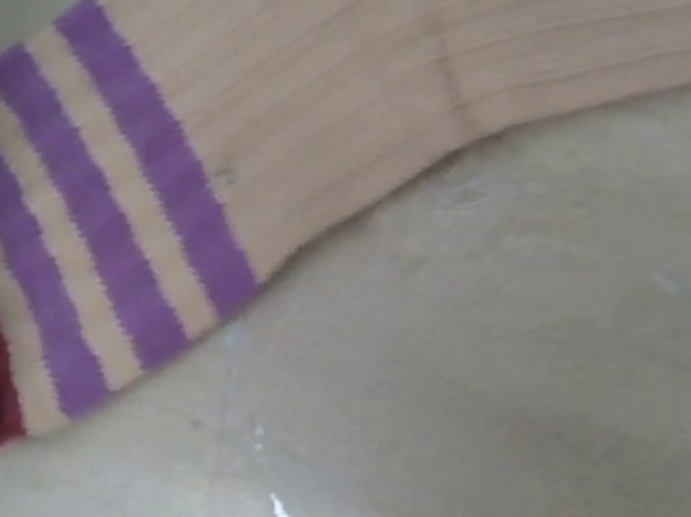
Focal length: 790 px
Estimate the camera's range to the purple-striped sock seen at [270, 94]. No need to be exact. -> 19 cm
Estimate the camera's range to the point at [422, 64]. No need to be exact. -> 19 cm
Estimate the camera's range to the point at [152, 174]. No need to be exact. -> 20 cm
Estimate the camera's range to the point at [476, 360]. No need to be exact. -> 17 cm
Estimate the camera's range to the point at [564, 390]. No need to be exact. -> 16 cm
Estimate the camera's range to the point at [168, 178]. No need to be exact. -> 20 cm
